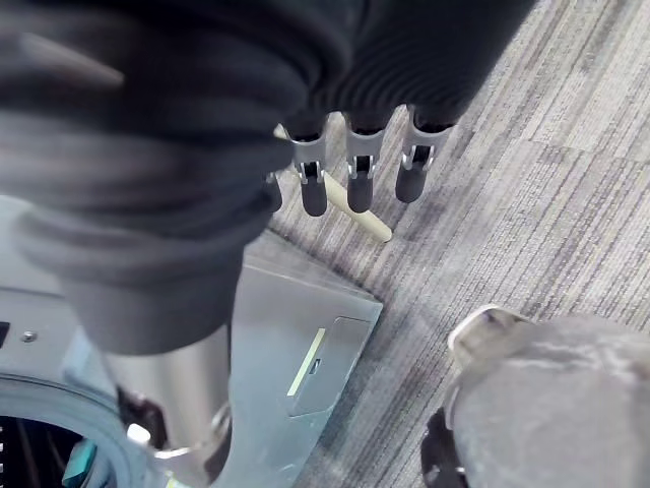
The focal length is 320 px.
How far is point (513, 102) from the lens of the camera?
1.577 ft

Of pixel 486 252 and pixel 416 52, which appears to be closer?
pixel 416 52

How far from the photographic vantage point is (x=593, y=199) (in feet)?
1.318

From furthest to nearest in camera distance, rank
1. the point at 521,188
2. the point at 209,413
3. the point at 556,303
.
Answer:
the point at 521,188
the point at 556,303
the point at 209,413

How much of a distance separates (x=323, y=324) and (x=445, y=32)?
0.360m

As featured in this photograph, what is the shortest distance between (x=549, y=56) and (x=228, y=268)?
2.048 ft

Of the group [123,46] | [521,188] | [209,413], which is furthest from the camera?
[521,188]

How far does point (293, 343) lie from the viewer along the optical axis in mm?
372

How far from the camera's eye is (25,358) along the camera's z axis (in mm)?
234

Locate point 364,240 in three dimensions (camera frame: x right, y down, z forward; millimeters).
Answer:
(95, -33, 559)

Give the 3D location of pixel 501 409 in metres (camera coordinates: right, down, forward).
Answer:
(0.115, 0.090, 0.194)

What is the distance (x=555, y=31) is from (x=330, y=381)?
0.613 m

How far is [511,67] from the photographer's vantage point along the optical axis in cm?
49.6

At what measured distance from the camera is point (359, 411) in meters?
0.488

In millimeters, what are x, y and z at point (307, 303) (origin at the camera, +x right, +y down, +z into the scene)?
(-3, 51, 370)

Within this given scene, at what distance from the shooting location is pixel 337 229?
59.7cm

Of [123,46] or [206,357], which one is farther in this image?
[206,357]

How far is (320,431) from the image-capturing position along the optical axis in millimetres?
474

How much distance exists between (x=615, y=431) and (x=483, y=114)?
47.6 centimetres

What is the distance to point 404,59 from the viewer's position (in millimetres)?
69

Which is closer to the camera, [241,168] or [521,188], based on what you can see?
[241,168]

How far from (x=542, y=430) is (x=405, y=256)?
0.348 meters

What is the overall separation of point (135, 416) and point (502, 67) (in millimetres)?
643
